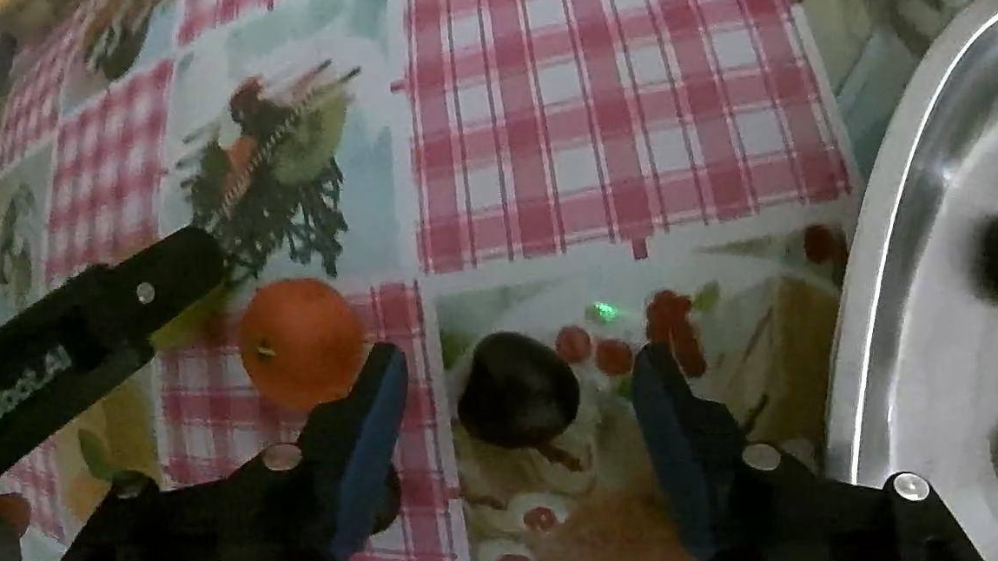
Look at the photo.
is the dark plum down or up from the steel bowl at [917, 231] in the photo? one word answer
down

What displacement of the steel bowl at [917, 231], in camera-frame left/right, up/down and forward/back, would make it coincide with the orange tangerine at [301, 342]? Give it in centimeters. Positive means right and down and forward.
[-16.1, 2.9, 1.8]

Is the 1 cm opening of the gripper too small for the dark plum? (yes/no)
Yes.

